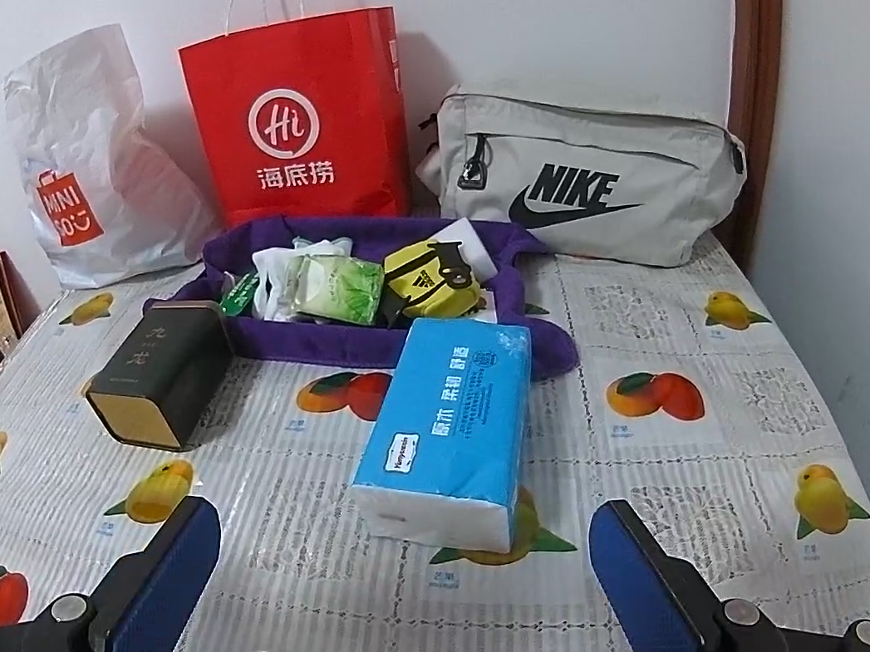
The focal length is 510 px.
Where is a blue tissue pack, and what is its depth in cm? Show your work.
Position in the image: (449, 420)
Edge pixels: (373, 424), (523, 440)
Size in the image = sqrt((523 - 373)^2 + (440 - 424)^2) = 151 px
Physical size: about 9.0 cm
Depth = focal length * physical size / size in the image = 510 * 9.0 / 151 = 30.4 cm
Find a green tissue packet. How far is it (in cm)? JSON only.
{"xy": [342, 289], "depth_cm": 44.3}
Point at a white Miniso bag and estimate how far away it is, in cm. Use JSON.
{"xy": [87, 165], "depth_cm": 46.7}
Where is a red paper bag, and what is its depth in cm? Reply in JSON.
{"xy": [302, 123], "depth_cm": 51.5}
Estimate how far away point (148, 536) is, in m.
0.315
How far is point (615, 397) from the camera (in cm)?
37.5
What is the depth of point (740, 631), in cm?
6.4
